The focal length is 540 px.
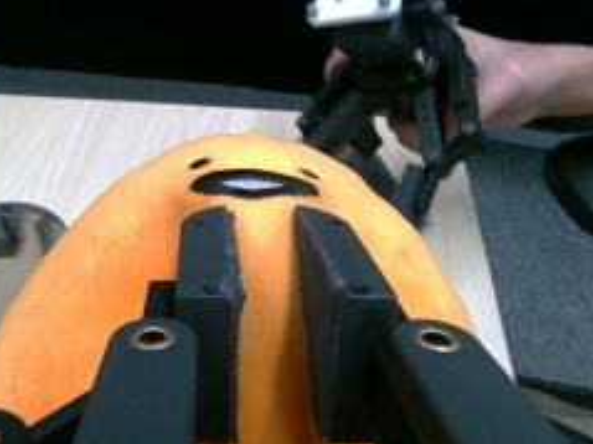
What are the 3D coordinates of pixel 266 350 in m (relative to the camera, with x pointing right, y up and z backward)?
(-0.005, -0.021, -0.089)

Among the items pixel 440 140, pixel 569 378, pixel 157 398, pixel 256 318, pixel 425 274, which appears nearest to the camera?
pixel 157 398

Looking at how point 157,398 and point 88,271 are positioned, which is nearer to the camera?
point 157,398

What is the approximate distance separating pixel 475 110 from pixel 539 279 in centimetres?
109.8

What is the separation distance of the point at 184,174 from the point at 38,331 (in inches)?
1.68

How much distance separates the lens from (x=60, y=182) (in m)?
0.441

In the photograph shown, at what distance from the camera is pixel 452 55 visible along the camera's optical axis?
312mm

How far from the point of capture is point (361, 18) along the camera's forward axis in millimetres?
298

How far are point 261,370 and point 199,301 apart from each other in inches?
0.83

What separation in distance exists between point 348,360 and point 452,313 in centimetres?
3.8

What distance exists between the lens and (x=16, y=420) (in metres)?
0.057

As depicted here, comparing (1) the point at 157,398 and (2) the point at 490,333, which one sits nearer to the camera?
(1) the point at 157,398

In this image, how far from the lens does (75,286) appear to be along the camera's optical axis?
0.095 metres

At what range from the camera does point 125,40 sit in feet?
4.143

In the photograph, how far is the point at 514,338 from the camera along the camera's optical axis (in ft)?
3.842

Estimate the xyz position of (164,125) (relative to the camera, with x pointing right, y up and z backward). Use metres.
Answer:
(-0.127, 0.093, -0.506)

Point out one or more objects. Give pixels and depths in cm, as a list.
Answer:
- orange plush [98,291]: 9.4 cm

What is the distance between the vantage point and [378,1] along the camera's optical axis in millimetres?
286
